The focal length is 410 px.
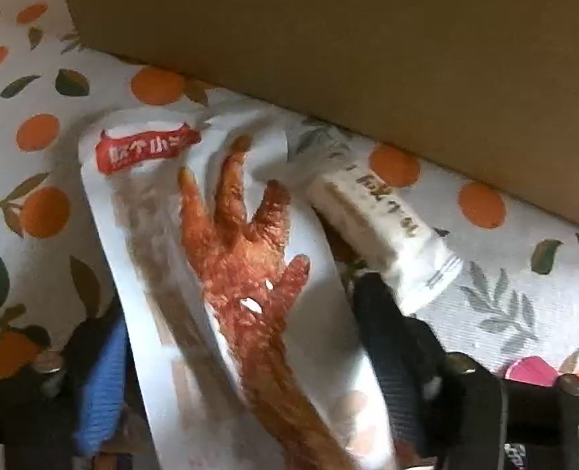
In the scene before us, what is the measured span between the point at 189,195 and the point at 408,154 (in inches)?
3.39

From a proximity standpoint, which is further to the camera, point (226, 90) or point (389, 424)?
point (226, 90)

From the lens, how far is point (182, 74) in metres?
0.164

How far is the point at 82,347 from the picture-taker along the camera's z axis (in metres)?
0.082

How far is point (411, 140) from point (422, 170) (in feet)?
0.043

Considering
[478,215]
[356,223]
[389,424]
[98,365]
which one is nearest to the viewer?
[98,365]

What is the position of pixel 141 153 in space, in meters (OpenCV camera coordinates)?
(-0.050, -0.027, 0.130)

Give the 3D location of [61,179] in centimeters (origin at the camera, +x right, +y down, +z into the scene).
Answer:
(-8.7, -1.9, 13.9)

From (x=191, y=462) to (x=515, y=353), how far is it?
107mm

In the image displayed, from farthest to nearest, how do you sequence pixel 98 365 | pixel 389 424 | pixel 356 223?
1. pixel 356 223
2. pixel 389 424
3. pixel 98 365

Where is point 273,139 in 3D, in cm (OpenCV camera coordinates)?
(-0.5, -3.4, 14.3)

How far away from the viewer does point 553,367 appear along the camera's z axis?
121 mm

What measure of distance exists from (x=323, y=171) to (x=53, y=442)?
0.109 metres

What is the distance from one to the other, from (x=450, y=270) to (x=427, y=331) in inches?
1.49

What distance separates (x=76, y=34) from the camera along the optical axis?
0.175 m

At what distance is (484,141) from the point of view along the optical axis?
13.0 cm

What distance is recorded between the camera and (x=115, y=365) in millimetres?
88

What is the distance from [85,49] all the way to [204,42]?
0.252ft

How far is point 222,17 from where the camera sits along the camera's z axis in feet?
0.409

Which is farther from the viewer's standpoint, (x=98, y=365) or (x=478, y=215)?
(x=478, y=215)

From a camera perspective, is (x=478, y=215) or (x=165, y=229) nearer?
(x=165, y=229)

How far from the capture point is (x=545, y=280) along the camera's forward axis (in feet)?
0.444

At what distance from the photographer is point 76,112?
0.501ft
